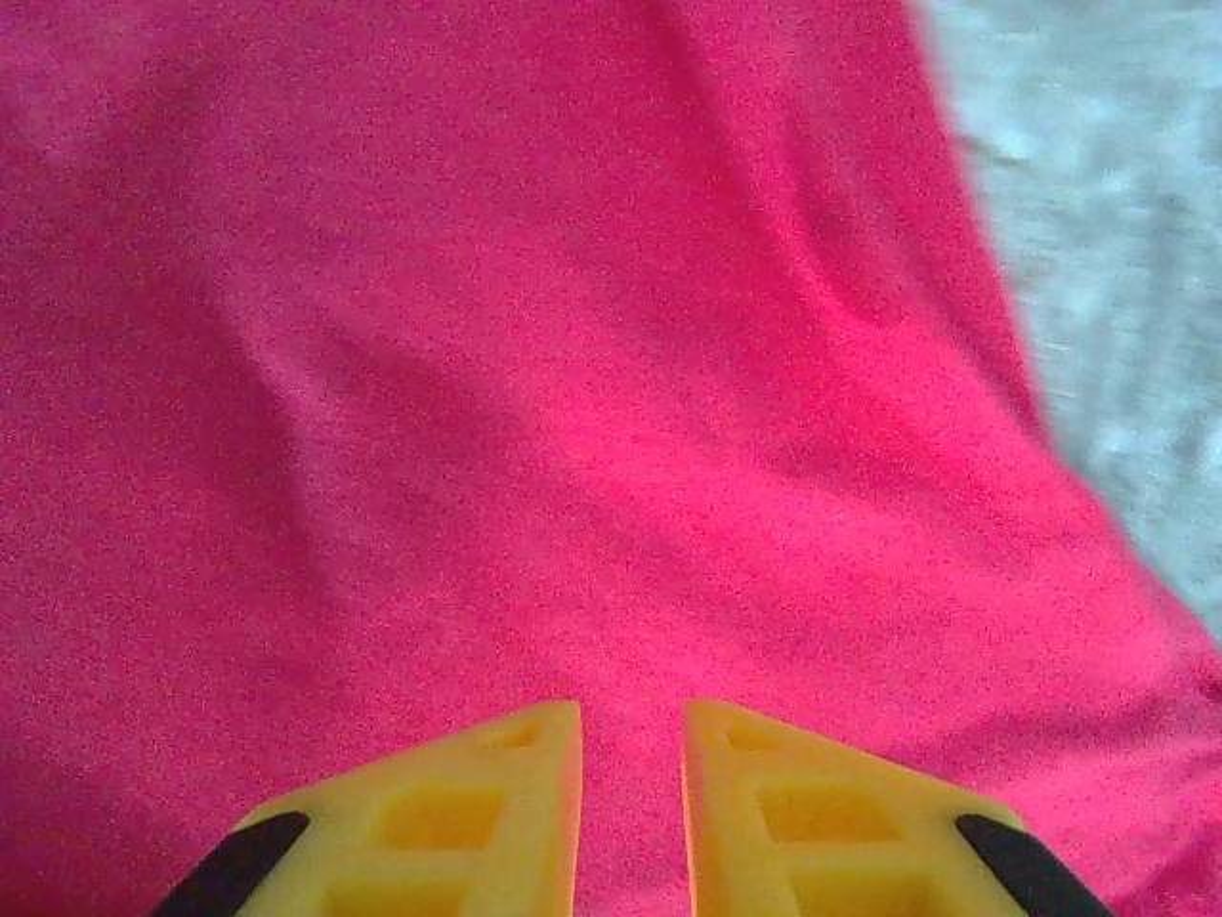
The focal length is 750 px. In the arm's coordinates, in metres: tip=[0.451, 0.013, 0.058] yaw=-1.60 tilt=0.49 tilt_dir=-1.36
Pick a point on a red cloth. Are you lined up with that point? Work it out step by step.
Red cloth: at (482, 358)
Going straight down, the gripper lands at: (525, 604)
Error right in the image ≈ -0.005 m
Error up in the image ≈ 0.042 m
Image right, in the arm's axes = (cos(yaw), sin(yaw)) = (cos(-1.60), sin(-1.60)) = (-0.029, -1.000)
Image up, in the arm's axes = (-sin(yaw), cos(yaw)) = (1.000, -0.029)
Move = error right × image right + error up × image up = -0.005 × (-0.029, -1.000) + 0.042 × (1.000, -0.029) = (0.042, 0.004) m
New position = tip + move = (0.451, 0.013) + (0.042, 0.004) = (0.493, 0.017) m
Distance to move = √(0.042² + 0.004²) = 0.042 m
Lined up (within 0.02 m)? 0.042 ≥ 0.02, so no
